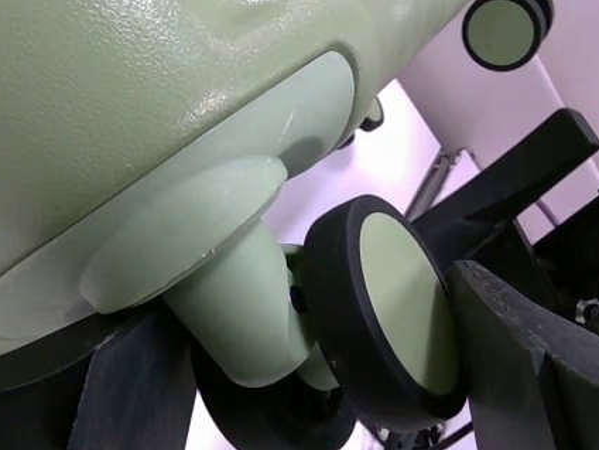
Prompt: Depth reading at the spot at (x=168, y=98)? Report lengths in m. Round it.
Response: 0.09 m

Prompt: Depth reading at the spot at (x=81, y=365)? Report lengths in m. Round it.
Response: 0.08 m

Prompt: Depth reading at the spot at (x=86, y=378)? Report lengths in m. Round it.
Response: 0.08 m

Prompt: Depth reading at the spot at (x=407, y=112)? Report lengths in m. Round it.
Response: 0.62 m

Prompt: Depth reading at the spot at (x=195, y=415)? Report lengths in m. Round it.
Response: 0.34 m

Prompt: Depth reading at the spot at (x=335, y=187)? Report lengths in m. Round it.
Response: 0.49 m

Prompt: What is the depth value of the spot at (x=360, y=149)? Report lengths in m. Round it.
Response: 0.53 m

